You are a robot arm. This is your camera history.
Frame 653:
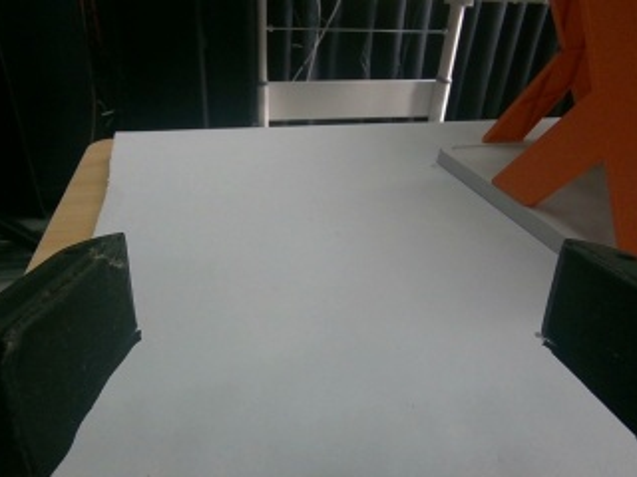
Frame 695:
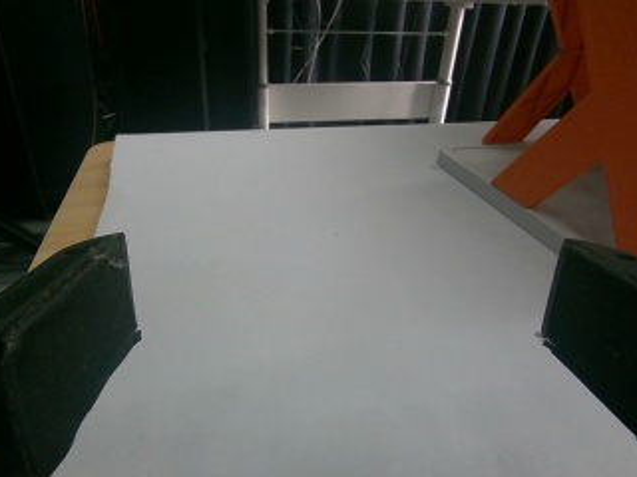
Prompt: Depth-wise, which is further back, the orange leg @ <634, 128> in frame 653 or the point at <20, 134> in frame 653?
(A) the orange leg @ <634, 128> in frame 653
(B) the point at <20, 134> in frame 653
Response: (B) the point at <20, 134> in frame 653

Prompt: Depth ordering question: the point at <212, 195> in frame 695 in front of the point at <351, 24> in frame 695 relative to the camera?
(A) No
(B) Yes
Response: (B) Yes

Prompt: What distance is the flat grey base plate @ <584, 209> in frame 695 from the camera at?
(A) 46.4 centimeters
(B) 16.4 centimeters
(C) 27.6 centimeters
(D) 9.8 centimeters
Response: (C) 27.6 centimeters

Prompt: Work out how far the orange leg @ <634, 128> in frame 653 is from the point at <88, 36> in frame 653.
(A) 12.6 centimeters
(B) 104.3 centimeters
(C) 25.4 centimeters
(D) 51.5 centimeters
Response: (B) 104.3 centimeters

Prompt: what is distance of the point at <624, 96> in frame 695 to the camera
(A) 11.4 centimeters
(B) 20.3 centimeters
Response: (B) 20.3 centimeters

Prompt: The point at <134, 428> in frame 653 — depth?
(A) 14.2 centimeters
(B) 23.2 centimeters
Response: (A) 14.2 centimeters

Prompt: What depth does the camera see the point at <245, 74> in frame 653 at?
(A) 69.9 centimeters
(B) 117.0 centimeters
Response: (B) 117.0 centimeters

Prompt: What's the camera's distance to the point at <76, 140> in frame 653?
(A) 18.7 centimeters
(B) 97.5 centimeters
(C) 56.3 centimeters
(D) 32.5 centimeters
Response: (B) 97.5 centimeters

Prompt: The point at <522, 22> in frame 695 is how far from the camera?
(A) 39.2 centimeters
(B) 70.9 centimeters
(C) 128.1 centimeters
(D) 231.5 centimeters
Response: (C) 128.1 centimeters

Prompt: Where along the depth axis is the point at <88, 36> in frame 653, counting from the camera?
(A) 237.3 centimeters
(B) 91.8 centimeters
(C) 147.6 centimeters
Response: (B) 91.8 centimeters

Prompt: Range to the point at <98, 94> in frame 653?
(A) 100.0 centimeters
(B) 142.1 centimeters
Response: (A) 100.0 centimeters

